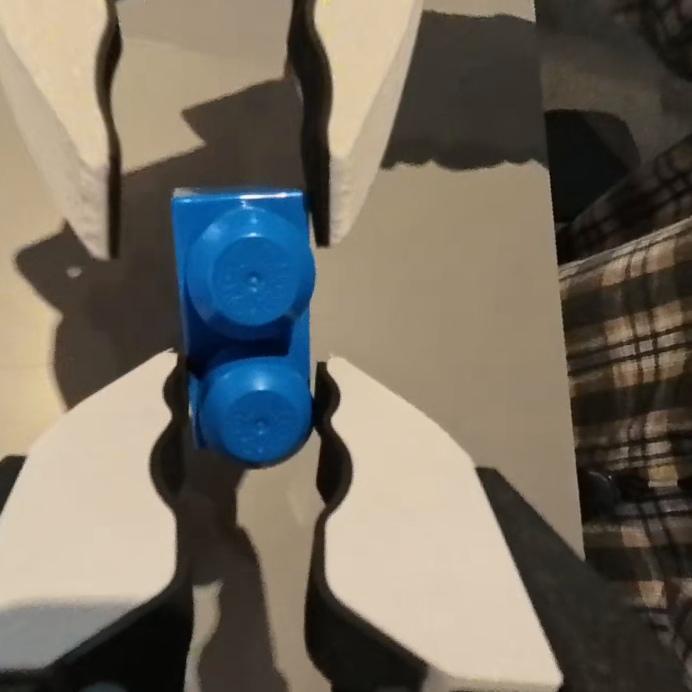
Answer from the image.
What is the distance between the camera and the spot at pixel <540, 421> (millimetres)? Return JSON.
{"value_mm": 368}
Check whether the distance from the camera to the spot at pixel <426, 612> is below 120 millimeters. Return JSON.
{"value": true}
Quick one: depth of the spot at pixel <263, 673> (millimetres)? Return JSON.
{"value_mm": 259}
